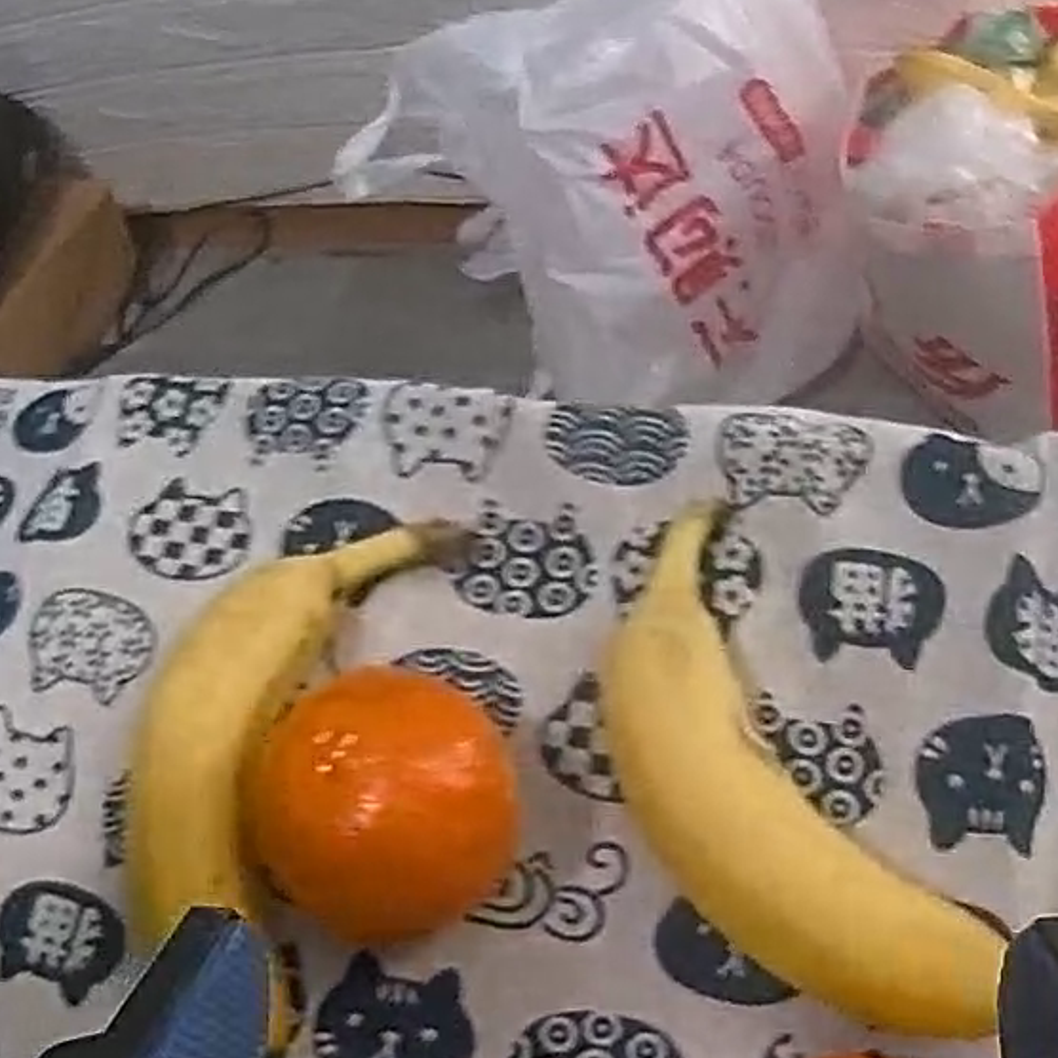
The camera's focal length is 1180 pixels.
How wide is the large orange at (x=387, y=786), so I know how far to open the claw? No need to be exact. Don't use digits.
sixty-five millimetres
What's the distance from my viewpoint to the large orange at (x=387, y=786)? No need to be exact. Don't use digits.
two hundred fifty-five millimetres
